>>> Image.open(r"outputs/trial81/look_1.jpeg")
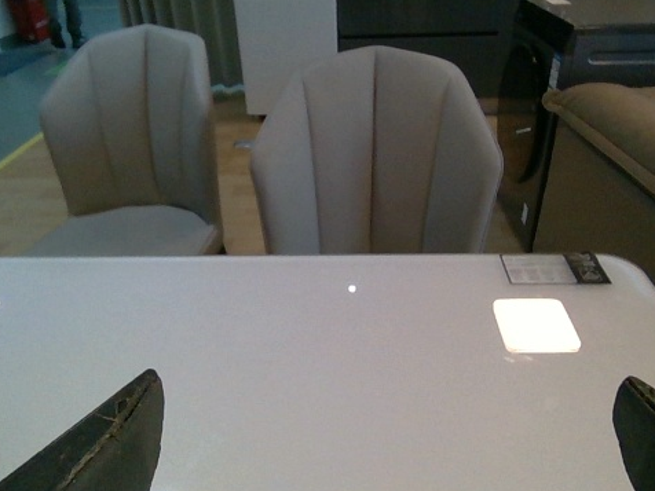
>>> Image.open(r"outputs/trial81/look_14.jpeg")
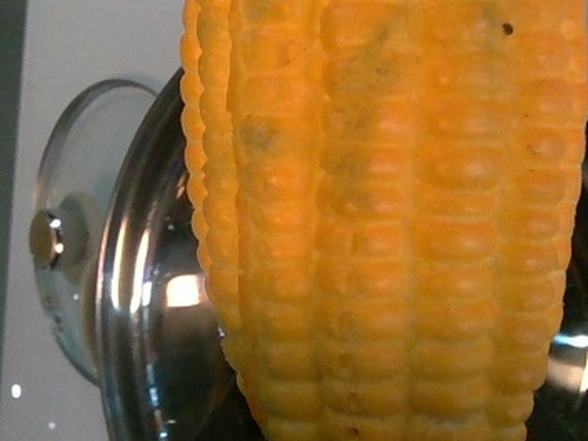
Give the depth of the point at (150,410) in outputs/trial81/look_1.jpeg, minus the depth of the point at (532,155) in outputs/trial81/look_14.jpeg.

1.1 inches

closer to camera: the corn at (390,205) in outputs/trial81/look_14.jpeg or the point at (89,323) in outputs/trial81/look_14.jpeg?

The corn at (390,205) in outputs/trial81/look_14.jpeg

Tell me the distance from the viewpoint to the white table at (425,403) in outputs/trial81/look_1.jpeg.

~21.9 inches

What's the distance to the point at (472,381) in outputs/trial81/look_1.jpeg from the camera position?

~22.9 inches

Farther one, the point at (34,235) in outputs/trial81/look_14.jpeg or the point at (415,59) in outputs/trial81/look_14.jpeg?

The point at (34,235) in outputs/trial81/look_14.jpeg

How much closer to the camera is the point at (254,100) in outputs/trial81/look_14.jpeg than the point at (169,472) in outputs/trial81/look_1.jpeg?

16.5 inches

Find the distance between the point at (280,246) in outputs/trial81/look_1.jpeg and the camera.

~41.2 inches

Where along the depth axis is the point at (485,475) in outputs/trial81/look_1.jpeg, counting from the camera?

~18.8 inches

